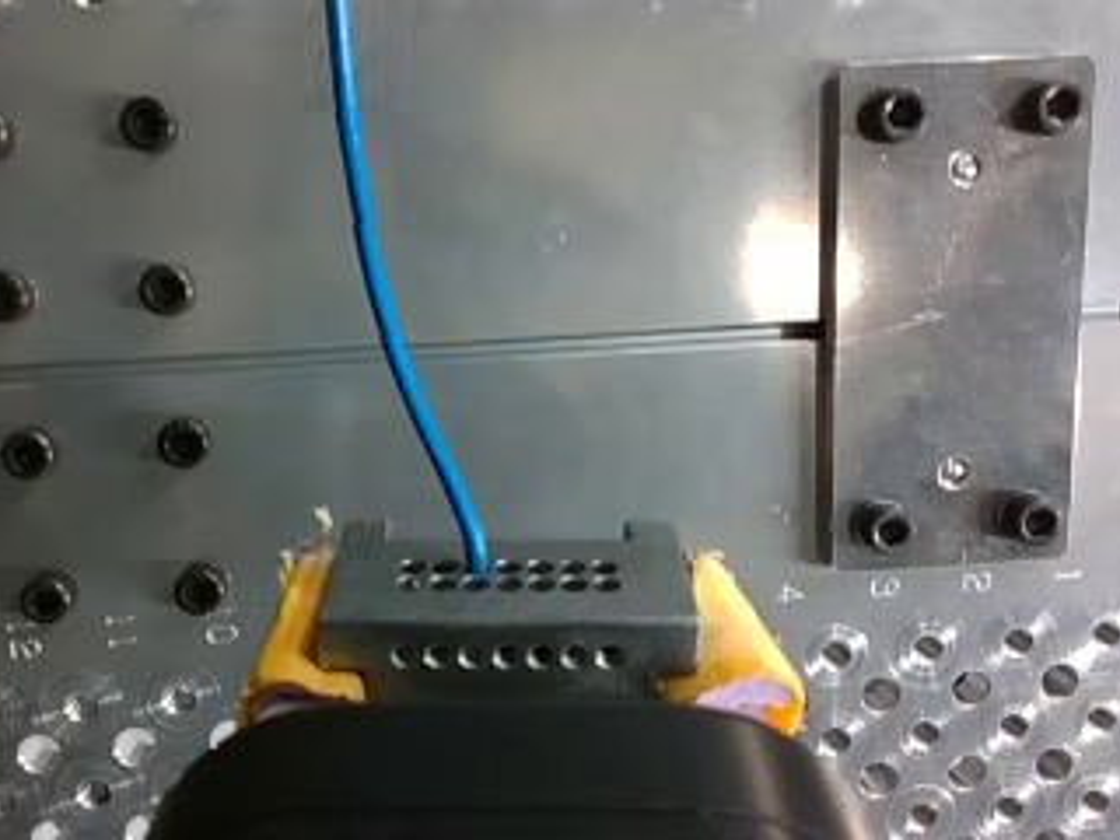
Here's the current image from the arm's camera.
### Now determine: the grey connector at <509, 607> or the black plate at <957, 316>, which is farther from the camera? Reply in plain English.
From the camera's viewpoint, the farther of the grey connector at <509, 607> and the black plate at <957, 316> is the black plate.

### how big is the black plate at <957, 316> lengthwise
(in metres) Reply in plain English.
Measured end to end, the black plate at <957, 316> is approximately 0.099 m.

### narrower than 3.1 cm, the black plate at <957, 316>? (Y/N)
N

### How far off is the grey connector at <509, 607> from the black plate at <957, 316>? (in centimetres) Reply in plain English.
The estimated distance from the grey connector at <509, 607> to the black plate at <957, 316> is 14.0 cm.

